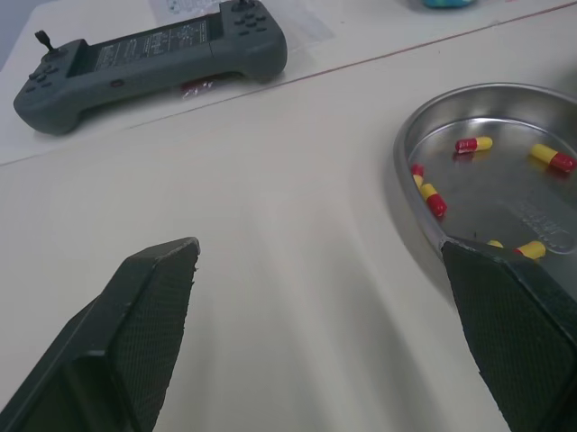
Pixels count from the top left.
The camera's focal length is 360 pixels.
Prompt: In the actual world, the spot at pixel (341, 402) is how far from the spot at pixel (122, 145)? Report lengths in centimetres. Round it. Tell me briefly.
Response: Around 23 cm.

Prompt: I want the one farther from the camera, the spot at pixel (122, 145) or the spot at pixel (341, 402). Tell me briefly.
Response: The spot at pixel (122, 145), I'd say.

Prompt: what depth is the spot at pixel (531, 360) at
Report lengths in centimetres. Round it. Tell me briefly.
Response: Somewhere near 6 cm.

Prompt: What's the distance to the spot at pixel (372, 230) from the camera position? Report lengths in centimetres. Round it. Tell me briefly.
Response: The spot at pixel (372, 230) sits about 18 cm away.

